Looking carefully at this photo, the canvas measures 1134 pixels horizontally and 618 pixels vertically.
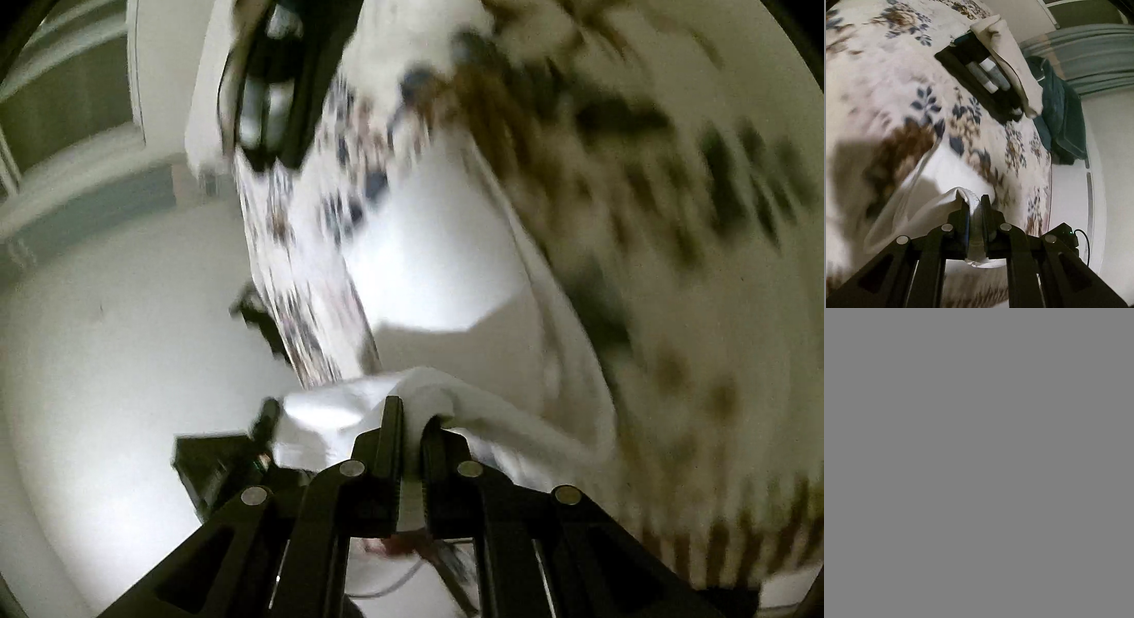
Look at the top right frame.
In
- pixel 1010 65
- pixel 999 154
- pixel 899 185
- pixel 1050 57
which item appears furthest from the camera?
pixel 1050 57

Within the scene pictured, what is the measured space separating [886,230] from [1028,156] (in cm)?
60.3

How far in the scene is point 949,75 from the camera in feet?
1.045

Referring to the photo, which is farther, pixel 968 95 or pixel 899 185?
pixel 968 95

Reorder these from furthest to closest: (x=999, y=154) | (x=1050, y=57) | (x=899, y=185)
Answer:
(x=1050, y=57), (x=999, y=154), (x=899, y=185)

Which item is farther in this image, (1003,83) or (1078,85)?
(1078,85)

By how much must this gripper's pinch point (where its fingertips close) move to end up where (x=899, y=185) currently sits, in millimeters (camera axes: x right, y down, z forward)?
(-113, 6, 61)

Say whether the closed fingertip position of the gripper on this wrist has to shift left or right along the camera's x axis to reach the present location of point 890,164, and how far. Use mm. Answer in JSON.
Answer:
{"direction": "left", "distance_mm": 126}

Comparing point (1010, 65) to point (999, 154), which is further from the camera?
point (999, 154)

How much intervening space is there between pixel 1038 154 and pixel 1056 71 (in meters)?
1.024

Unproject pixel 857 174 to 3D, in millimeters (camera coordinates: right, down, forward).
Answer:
(-163, 25, 142)

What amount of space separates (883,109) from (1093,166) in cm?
123.0

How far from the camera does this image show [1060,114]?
2.462 feet

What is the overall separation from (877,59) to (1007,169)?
1.497 feet

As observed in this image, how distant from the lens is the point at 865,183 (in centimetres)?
15.0

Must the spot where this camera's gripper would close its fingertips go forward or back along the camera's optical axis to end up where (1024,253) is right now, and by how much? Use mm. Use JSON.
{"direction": "back", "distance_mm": 73}

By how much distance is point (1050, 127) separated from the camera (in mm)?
785

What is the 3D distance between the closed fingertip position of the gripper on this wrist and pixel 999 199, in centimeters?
28.2

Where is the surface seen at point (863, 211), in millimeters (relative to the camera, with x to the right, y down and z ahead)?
(-156, 76, 138)

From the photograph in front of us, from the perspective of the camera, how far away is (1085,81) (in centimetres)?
105.0

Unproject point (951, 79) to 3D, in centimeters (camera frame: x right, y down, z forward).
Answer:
(-6.8, -18.3, 32.2)

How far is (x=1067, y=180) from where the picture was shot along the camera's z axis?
93.3cm

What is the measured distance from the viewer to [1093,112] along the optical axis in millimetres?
1078

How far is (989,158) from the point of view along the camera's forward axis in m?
0.390

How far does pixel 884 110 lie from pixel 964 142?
18.4 cm

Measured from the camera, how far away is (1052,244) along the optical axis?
2.44 inches

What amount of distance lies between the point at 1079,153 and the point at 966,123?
35.09 inches
